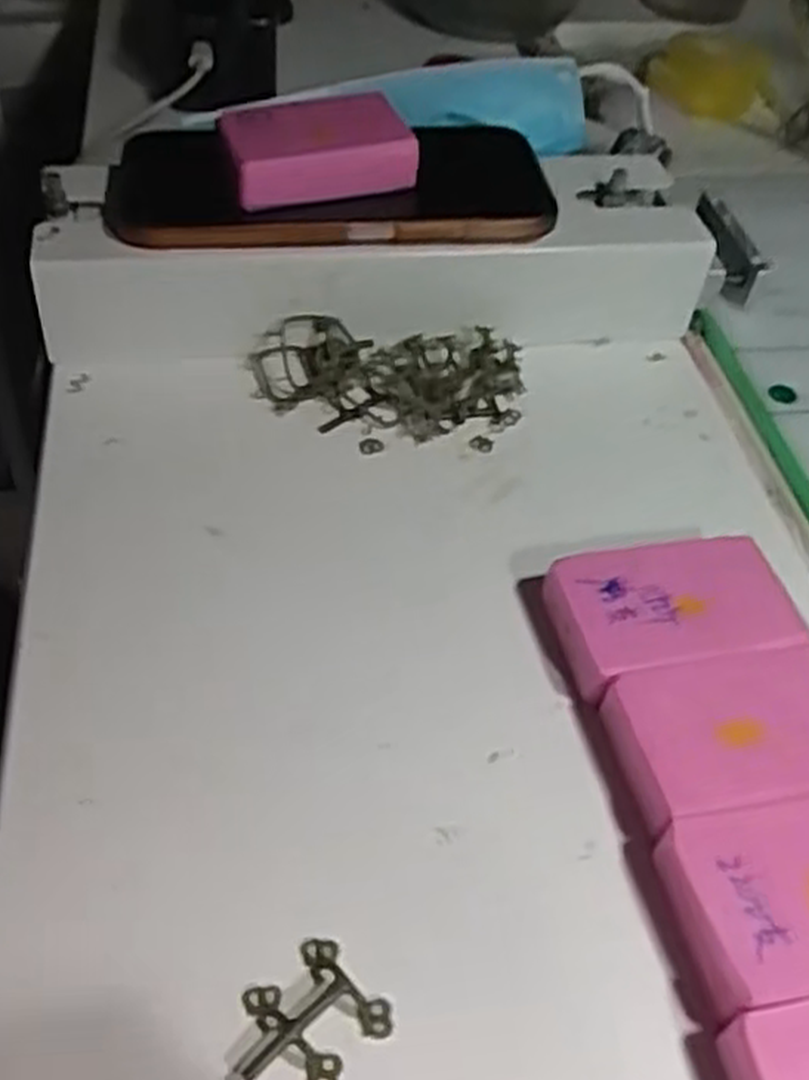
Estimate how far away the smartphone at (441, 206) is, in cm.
39.7
